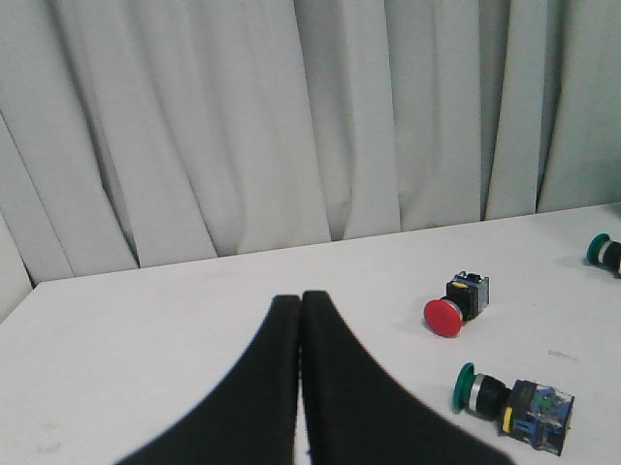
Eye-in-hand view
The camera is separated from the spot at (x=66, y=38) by 0.565m.
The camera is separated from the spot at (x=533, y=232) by 0.660m.
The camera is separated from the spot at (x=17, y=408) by 0.456m.
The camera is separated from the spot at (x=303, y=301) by 0.115m.
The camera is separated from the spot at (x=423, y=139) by 0.650m.
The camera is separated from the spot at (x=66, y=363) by 0.514m.
